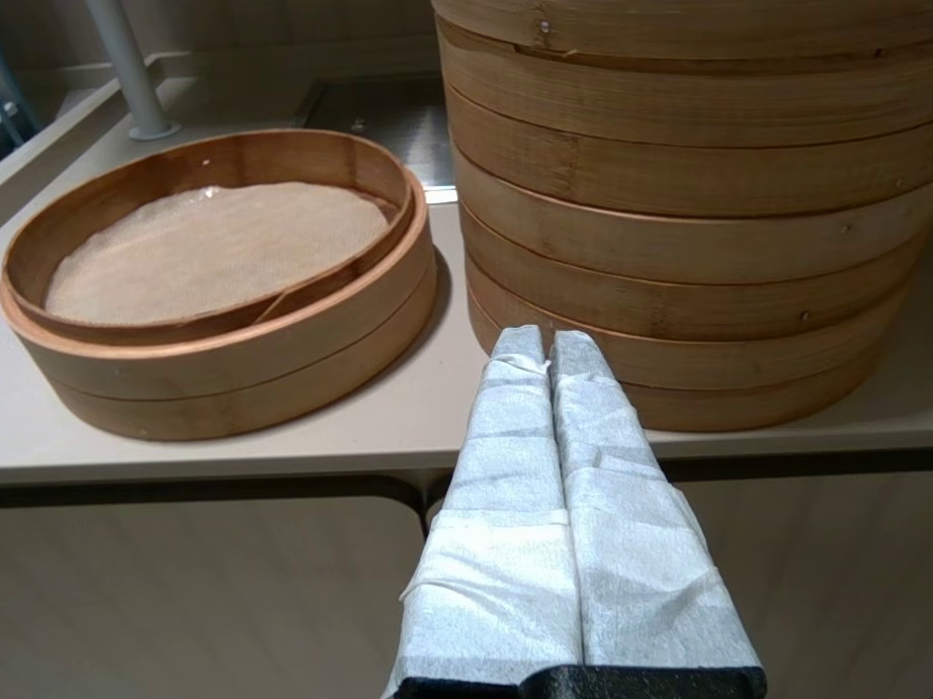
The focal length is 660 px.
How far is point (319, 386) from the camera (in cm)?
37.6
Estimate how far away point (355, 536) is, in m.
0.401
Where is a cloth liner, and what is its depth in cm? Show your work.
Position in the image: (219, 249)
Edge pixels: (46, 293), (375, 204)
Apparent size = √((375 − 46)² + (293 − 204)²) = 341 px
Actual size ≈ 22.9 cm
Depth = focal length × actual size / apparent size = 660 × 22.9 / 341 = 44.3 cm
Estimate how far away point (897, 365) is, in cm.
37.7
